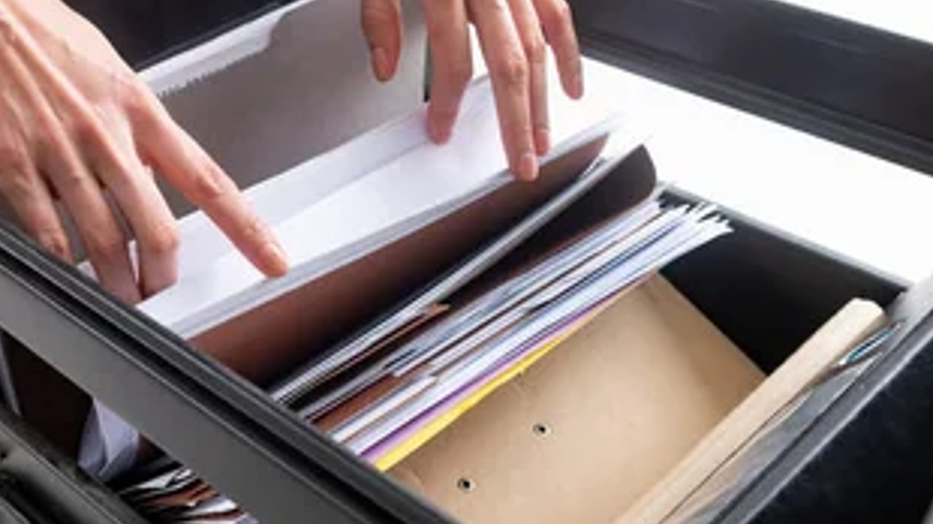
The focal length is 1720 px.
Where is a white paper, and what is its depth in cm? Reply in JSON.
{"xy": [353, 206], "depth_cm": 85.1}
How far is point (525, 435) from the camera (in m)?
0.93
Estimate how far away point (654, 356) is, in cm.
97.9
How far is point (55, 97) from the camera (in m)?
0.75
